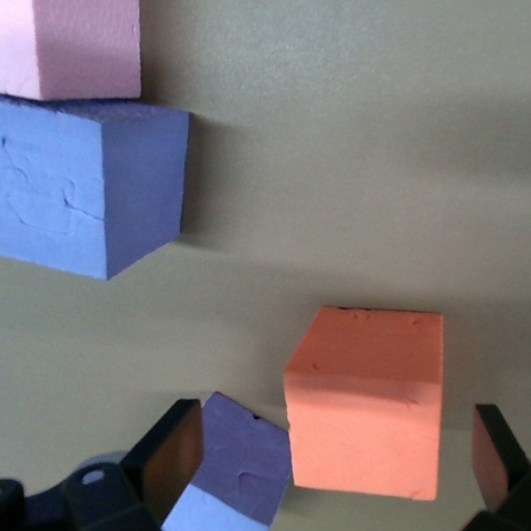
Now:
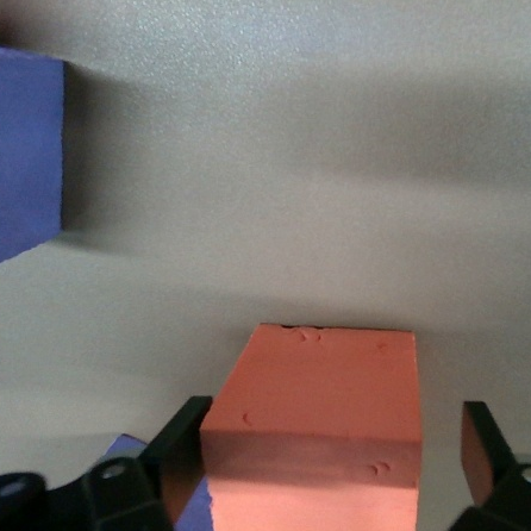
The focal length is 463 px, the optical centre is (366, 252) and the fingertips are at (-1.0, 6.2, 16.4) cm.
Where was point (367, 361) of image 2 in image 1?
[404, 333]
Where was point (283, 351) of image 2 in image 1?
[341, 325]
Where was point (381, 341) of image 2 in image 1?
[416, 319]
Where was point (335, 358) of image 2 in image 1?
[379, 330]
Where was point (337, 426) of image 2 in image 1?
[380, 373]
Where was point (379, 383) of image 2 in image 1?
[412, 348]
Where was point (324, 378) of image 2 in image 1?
[371, 343]
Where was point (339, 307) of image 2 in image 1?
[384, 293]
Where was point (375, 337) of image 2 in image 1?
[411, 316]
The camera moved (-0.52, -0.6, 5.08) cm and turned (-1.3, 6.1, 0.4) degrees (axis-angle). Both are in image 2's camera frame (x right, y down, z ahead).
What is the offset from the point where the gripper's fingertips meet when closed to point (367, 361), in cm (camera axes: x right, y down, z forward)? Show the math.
Same point in image 1: (404, 333)
Lens distortion: small
Without the rotation = (404, 333) rotated by (1.3, -6.1, -0.4) degrees = (355, 322)
Parallax in y = 322 - 361 = -39 px
Pixels from centre = 322 - 252 = 70 px
Depth = (focal length * move down - pixels from centre * move ahead) / parallax = (463 * (-0.6) - 70 * 5.08) / (-39) = (-277.8 - 355.6) / (-39) = -633.4 / (-39) = 16.2 cm
Right of the camera = (x - centre x) * depth / focal length = (367 - 366) * 16.2 / 463 = 0.0 cm
Down from the camera = (y - centre y) * depth / focal length = (361 - 252) * 16.2 / 463 = 3.8 cm
Offset = (right, down, depth) - fingertips = (0.0, 3.8, 16.2) - (-1.0, 6.2, 16.4) = (1.0, -2.4, -0.2) cm
Between the fingers? no
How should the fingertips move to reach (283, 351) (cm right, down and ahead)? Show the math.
Same point in image 1: (341, 325)
Lens distortion: small
Without the rotation = (341, 325) rotated by (1.3, -6.1, -0.4) degrees = (292, 315)
Parallax in y = 315 - 351 = -36 px
Pixels from centre = 315 - 252 = 63 px
Depth = (focal length * move down - pixels from centre * move ahead) / parallax = (463 * (-0.6) - 63 * 5.08) / (-36) = (-277.8 - 320.04) / (-36) = -597.84 / (-36) = 16.6 cm
Right of the camera = (x - centre x) * depth / focal length = (283 - 366) * 16.6 / 463 = -3.0 cm
Down from the camera = (y - centre y) * depth / focal length = (351 - 252) * 16.6 / 463 = 3.5 cm
Offset = (right, down, depth) - fingertips = (-3.0, 3.5, 16.6) - (-1.0, 6.2, 16.4) = (-2.0, -2.7, 0.2) cm
Between the fingers? no
